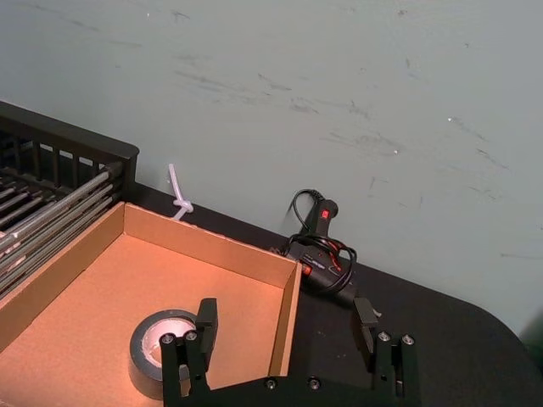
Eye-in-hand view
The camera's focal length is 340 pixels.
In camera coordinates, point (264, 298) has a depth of 343 millimetres.
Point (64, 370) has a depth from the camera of 232 millimetres.
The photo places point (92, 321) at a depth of 269 millimetres.
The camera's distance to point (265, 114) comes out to 386 millimetres.
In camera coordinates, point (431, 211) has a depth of 398 millimetres.
